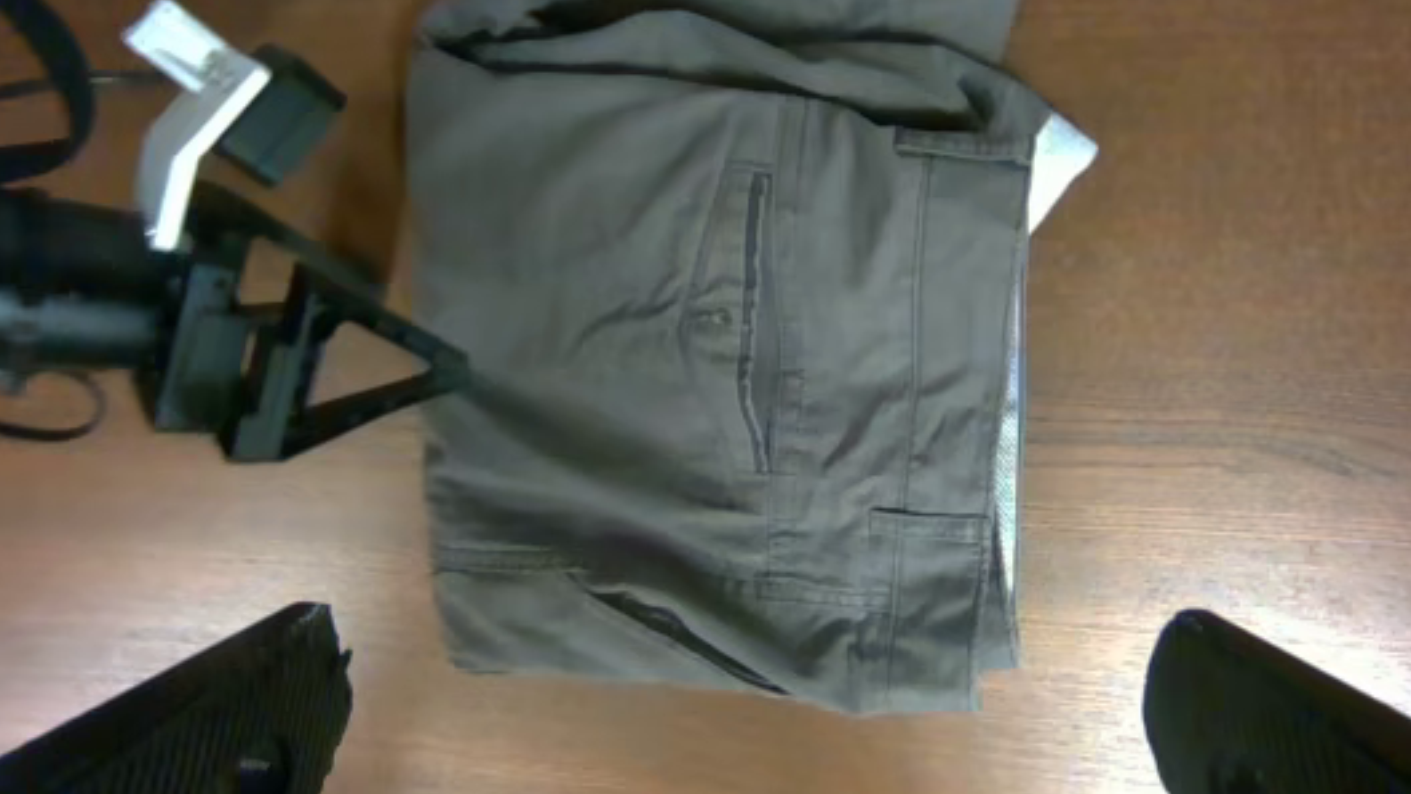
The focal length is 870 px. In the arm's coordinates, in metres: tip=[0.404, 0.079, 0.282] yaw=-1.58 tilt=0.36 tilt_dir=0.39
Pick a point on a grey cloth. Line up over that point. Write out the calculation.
Grey cloth: at (720, 121)
Where the gripper would land: (844, 352)
Offset right in the picture ≈ -0.052 m
Offset up in the picture ≈ 0.096 m
Picture right, in the arm's axes = (cos(yaw), sin(yaw)) = (cos(-1.58), sin(-1.58)) = (-0.009, -1.000)
Picture up, in the arm's axes = (-sin(yaw), cos(yaw)) = (1.000, -0.009)
Move = offset right · picture right + offset up · picture up = -0.052 · (-0.009, -1.000) + 0.096 · (1.000, -0.009) = (0.096, 0.051) m
Target = tip + move = (0.404, 0.079) + (0.096, 0.051) = (0.500, 0.130) m
Length of the move = √(0.096² + 0.051²) = 0.109 m
Lined up before the move (within 0.02 m)? 0.109 ≥ 0.02, so no
